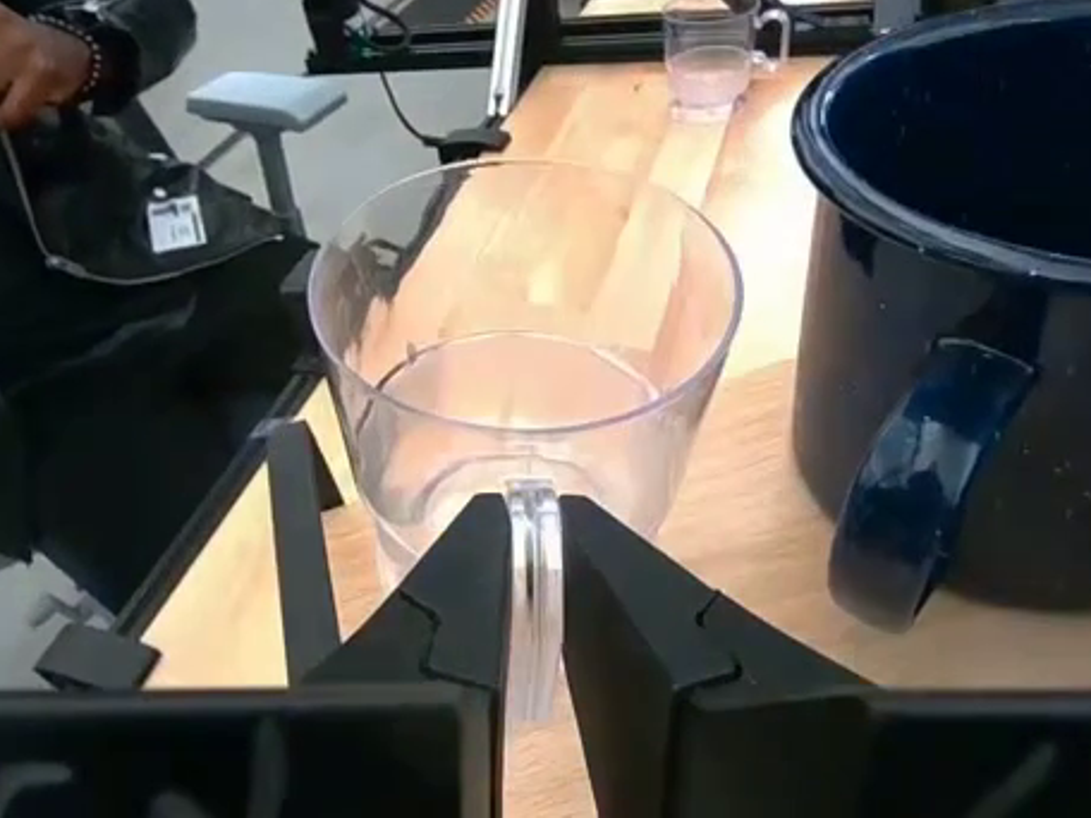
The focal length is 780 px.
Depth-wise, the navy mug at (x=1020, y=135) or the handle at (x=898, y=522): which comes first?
handle

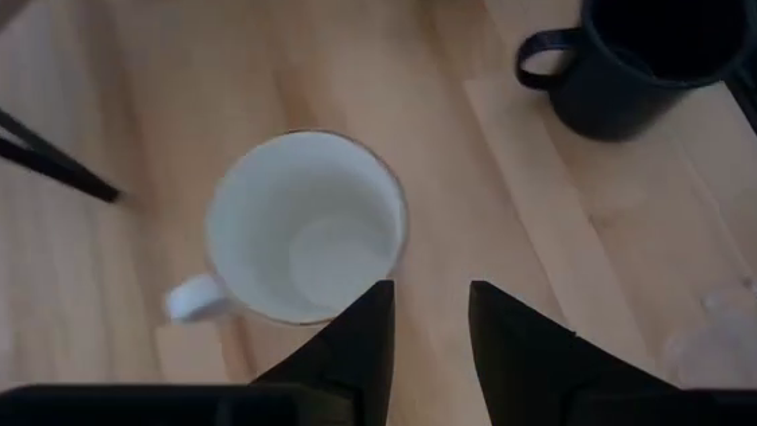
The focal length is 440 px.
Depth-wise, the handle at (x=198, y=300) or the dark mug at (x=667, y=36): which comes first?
handle

